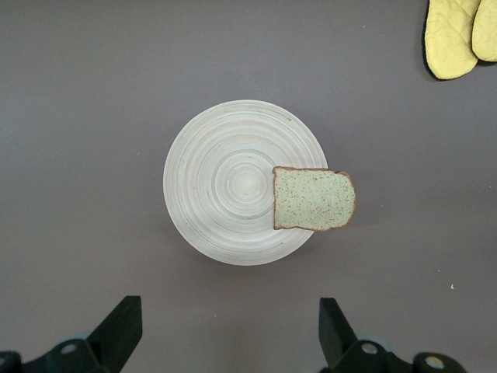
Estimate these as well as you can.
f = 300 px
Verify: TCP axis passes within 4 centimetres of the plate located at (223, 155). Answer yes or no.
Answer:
No
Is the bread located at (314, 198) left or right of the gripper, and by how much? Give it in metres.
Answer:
0.120 metres right
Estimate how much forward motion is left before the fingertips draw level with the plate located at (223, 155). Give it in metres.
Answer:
About 0.397 metres
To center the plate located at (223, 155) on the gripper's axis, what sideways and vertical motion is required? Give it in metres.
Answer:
0.041 metres left / 0.090 metres up
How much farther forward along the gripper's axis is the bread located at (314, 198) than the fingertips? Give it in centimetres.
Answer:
About 35.9 centimetres
